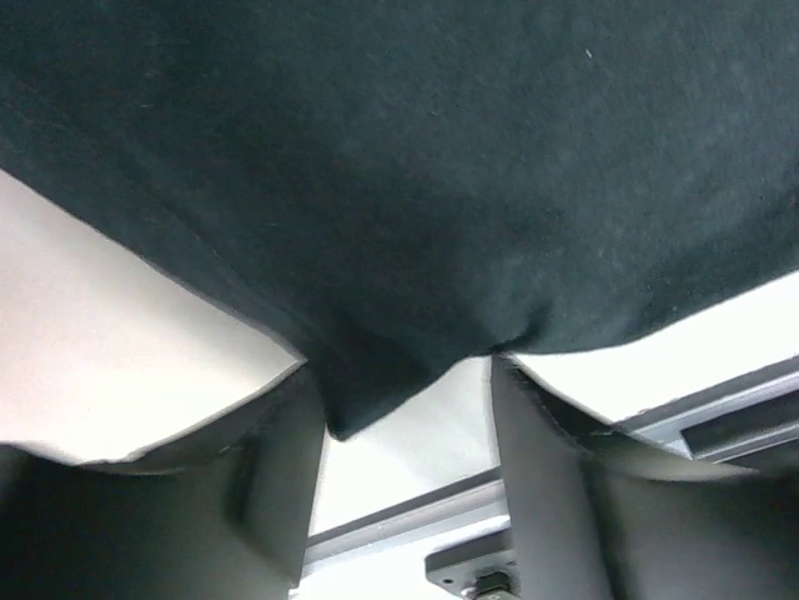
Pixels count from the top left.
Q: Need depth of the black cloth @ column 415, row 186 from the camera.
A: Approx. 116 mm.
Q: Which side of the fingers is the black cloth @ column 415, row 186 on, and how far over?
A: 1 mm right.
